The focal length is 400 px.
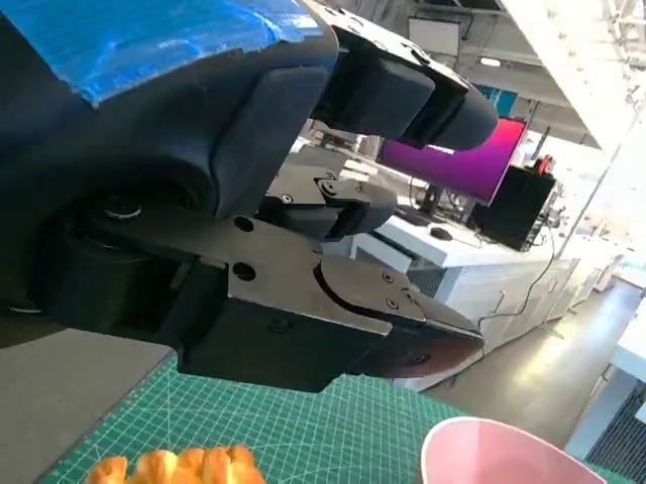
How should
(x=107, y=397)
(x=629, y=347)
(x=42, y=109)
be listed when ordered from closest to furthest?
1. (x=42, y=109)
2. (x=107, y=397)
3. (x=629, y=347)

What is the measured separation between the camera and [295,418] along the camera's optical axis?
1.270ft

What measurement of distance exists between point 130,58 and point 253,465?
304 millimetres

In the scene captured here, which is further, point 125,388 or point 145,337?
point 125,388

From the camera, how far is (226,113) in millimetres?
62

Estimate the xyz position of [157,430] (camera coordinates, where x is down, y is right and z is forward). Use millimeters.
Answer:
(150, -132, 316)

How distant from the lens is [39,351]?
0.346m

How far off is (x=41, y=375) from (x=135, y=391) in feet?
0.243

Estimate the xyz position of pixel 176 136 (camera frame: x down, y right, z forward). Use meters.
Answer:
(-0.016, -0.022, 0.059)

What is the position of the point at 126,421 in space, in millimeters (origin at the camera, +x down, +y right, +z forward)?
(141, -155, 312)

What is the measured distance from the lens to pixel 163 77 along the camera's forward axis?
0.172 feet

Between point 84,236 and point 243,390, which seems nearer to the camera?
point 84,236

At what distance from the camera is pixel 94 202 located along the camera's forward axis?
5.6cm

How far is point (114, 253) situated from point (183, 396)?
1.138 ft

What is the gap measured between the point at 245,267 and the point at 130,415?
321mm

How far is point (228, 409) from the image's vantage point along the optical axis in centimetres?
36.5

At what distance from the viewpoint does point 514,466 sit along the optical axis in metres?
0.318

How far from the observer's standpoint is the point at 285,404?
1.313 ft

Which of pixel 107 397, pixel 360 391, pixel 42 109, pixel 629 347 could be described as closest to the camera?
pixel 42 109

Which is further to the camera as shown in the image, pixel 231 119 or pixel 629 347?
pixel 629 347

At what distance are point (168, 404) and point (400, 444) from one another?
234mm

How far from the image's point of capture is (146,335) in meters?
0.066
